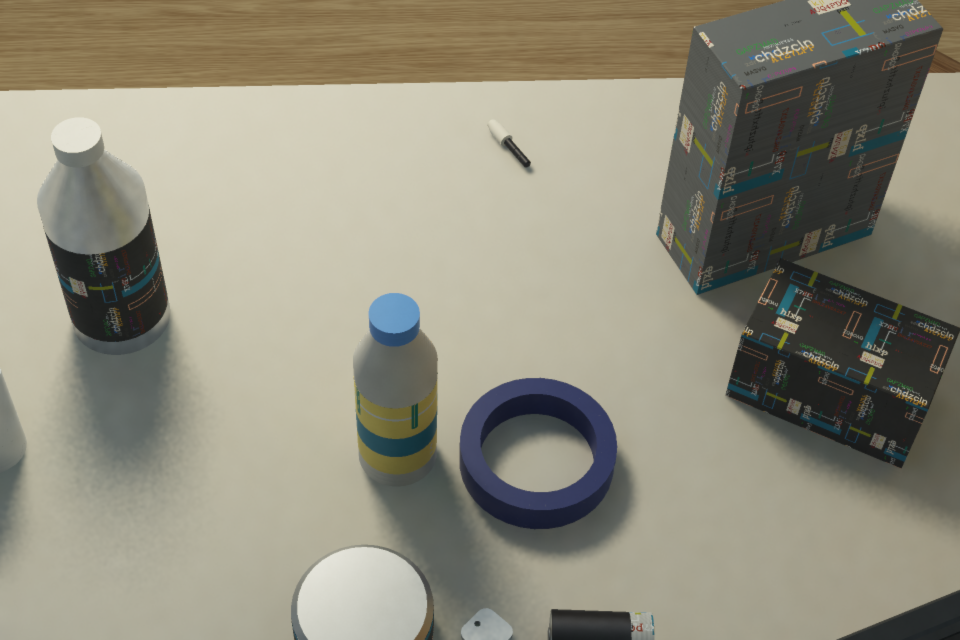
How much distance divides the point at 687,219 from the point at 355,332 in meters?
0.246

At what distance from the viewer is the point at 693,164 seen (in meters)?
1.055

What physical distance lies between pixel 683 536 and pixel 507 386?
152 mm

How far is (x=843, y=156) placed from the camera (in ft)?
3.482

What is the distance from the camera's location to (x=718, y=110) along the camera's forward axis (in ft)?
3.267

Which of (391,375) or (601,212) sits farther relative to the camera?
(601,212)

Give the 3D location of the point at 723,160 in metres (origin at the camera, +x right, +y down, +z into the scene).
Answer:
(0.158, -0.104, 1.011)

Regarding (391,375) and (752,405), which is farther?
(752,405)

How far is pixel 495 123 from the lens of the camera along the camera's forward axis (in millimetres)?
1204

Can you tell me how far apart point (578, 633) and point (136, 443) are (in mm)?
323

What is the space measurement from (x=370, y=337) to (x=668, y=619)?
0.836 ft

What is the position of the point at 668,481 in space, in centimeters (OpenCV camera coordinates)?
(12.4, 10.6, 102.3)

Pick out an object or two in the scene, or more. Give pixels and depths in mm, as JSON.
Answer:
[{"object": "box", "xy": [789, 132], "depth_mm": 1013}]

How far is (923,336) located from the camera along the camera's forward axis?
1012mm

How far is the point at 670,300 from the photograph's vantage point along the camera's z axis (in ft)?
3.660

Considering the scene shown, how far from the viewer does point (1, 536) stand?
3.228 ft

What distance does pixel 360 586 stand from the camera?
0.931 m
